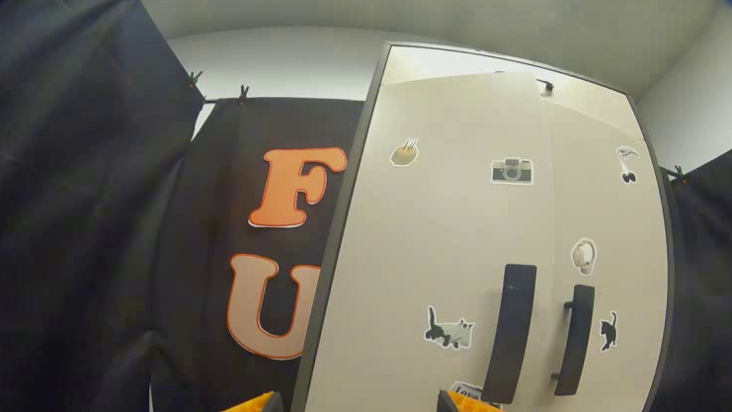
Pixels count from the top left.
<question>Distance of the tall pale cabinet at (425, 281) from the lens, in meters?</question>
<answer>approx. 0.345m</answer>
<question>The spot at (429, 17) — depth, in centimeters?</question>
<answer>approx. 186.7cm</answer>
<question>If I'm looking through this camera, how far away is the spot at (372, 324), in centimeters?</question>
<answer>approx. 33.1cm</answer>
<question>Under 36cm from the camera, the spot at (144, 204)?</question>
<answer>no</answer>
